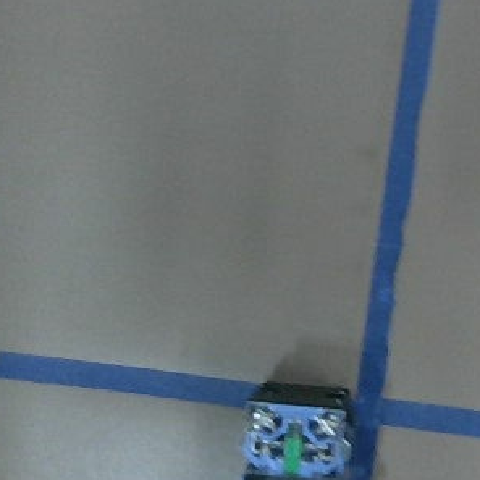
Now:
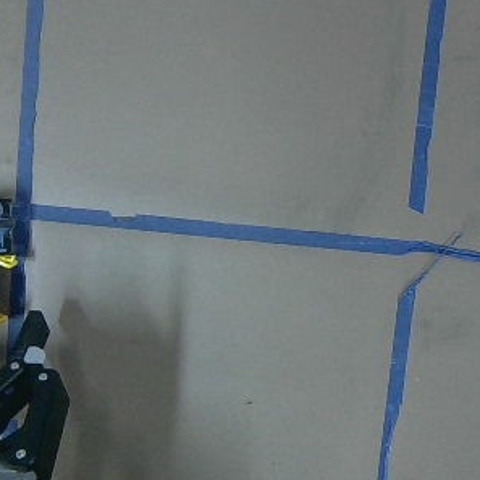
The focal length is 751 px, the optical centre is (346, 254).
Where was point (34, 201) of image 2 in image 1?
[390, 393]
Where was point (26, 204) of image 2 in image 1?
[375, 397]
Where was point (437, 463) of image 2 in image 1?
out of view
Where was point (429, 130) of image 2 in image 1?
out of view
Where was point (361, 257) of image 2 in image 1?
out of view
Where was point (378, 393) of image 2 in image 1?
out of view
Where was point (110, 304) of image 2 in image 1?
out of view
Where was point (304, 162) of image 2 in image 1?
out of view
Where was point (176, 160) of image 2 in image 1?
out of view
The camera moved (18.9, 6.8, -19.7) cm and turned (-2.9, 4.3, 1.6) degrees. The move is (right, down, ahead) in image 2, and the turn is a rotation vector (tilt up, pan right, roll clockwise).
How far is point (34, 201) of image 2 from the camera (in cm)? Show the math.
Same point in image 1: (390, 393)
Lens distortion: small
Corrected for the turn = (390, 393) rotated by (2.9, -4.3, -1.6) degrees = (337, 353)
Shift in x = 337 - 34 = 303 px
Pixels from centre = 337 - 346 = -9 px
Depth = (focal length * move right - pixels from centre * move ahead) / shift = (751 * 18.9 - (-9) * (-19.7)) / 303 = (14193.9 - 177.3) / 303 = 14016.6 / 303 = 46.3 cm
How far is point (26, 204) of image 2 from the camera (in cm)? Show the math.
Same point in image 1: (375, 397)
Lens distortion: small
Corrected for the turn = (375, 397) rotated by (2.9, -4.3, -1.6) degrees = (322, 358)
Shift in x = 322 - 26 = 296 px
Pixels from centre = 322 - 346 = -24 px
Depth = (focal length * move right - pixels from centre * move ahead) / shift = (751 * 18.9 - (-24) * (-19.7)) / 296 = (14193.9 - 472.8) / 296 = 13721.1 / 296 = 46.4 cm
